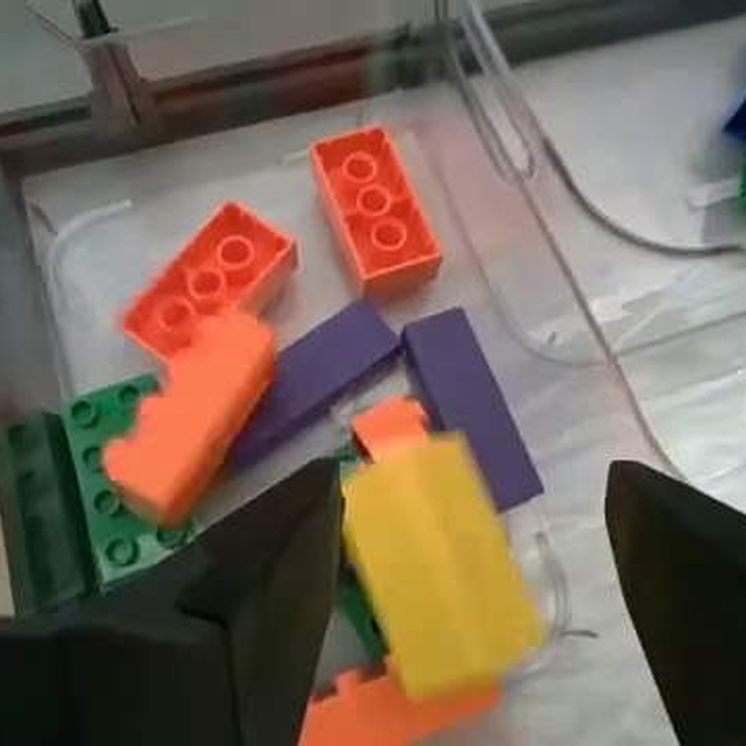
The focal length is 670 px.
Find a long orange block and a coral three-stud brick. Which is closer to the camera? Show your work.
Long orange block: at (162, 463), depth ≈ 20.6 cm
Coral three-stud brick: at (374, 208), depth ≈ 26.7 cm
Comparison: 20.6 < 26.7
Closer: long orange block
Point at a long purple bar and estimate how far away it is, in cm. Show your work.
Location: (461, 394)
Opposite edges: (426, 320), (512, 507)
Apparent size = √((512 − 426)² + (507 − 320)²) = 206 px
Real size ≈ 7.3 cm
Depth = focal length × real size / apparent size = 670 × 7.3 / 206 = 23.7 cm
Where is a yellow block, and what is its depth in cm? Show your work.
Location: (423, 531)
Opposite edges: (390, 451), (484, 682)
Apparent size = √((484 − 390)² + (682 − 451)²) = 249 px
Real size ≈ 6.3 cm
Depth = focal length × real size / apparent size = 670 × 6.3 / 249 = 17.0 cm
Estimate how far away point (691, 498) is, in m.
0.09
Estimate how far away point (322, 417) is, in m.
0.26
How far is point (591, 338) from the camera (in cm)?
27.7
